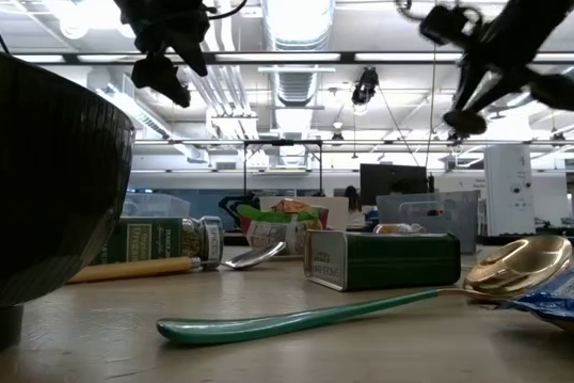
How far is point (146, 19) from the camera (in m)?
0.459
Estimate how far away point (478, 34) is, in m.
0.430
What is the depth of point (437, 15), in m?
0.373
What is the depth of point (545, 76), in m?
0.382
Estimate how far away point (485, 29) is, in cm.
41.1
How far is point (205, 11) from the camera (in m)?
0.516
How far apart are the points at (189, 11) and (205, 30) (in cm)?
9.7
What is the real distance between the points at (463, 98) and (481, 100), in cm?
1.9
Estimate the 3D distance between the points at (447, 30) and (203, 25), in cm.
33.7
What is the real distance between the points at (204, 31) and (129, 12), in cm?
10.7
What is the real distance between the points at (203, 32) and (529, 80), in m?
0.440
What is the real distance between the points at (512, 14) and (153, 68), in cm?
46.5
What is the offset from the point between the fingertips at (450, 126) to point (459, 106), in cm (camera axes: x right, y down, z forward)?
0.0, -2.0, -2.1
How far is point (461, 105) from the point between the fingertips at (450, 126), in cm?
3.1
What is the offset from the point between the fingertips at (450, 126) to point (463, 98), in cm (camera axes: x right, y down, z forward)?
0.2, -2.7, -2.7
